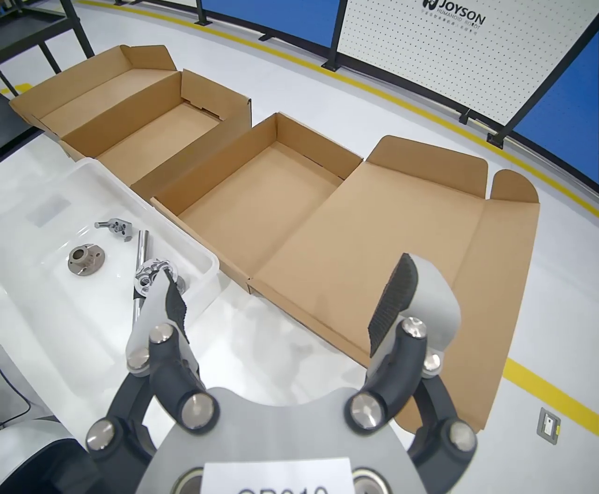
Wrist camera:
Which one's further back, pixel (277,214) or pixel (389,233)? pixel (277,214)
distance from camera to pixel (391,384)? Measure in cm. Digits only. 6.4
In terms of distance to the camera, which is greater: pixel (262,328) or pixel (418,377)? pixel (262,328)
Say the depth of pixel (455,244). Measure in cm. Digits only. 29.5
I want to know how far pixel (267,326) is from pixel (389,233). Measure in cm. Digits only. 22.0
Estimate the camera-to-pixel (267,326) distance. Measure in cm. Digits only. 32.8
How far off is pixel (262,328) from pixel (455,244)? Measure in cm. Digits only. 29.2
